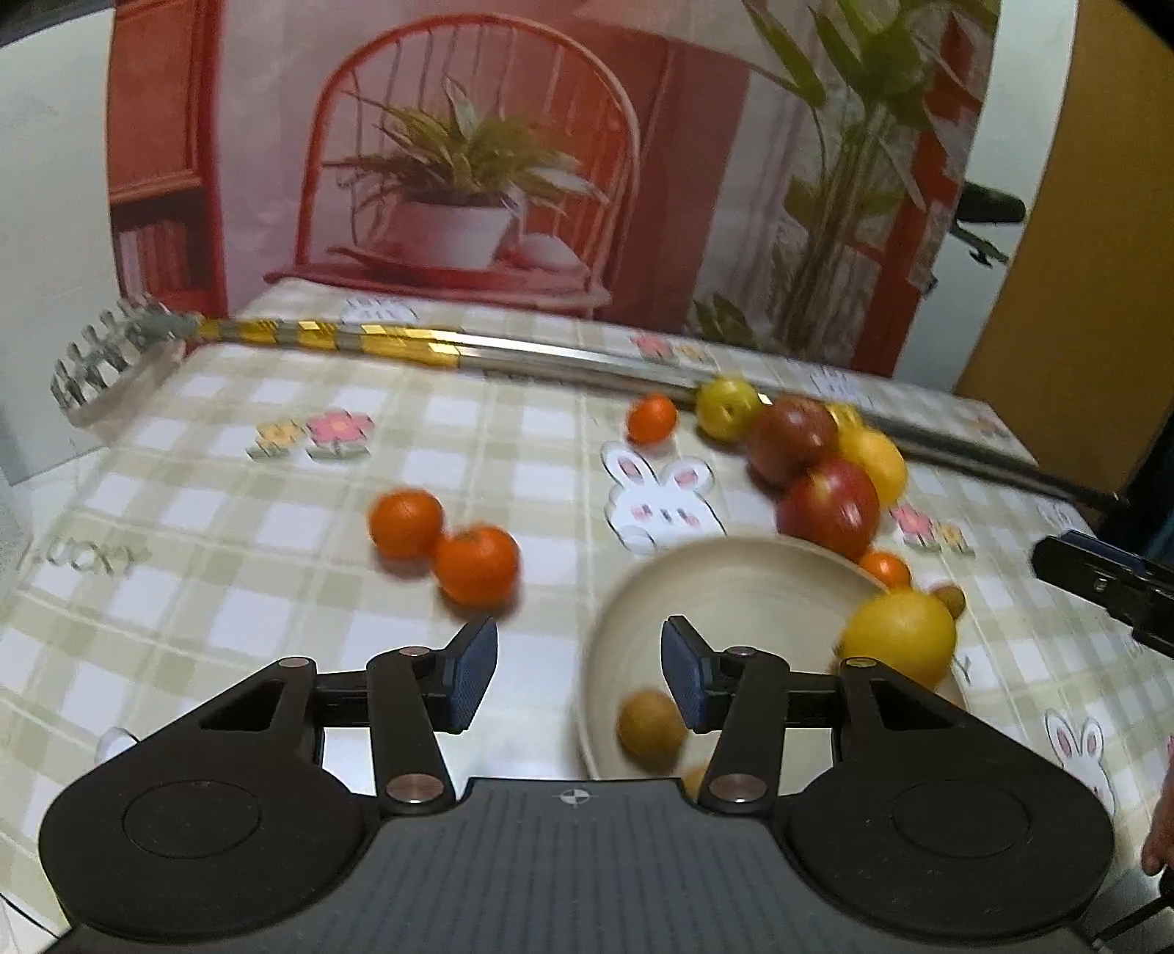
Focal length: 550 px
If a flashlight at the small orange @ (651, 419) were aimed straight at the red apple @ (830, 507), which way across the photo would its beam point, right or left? right
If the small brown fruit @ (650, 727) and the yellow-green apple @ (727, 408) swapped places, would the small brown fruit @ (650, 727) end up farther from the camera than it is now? yes
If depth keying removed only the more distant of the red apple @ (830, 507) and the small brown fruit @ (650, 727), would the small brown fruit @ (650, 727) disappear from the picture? no
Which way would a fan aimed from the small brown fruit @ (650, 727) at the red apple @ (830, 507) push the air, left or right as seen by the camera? right
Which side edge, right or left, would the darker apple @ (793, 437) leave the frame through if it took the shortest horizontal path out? right
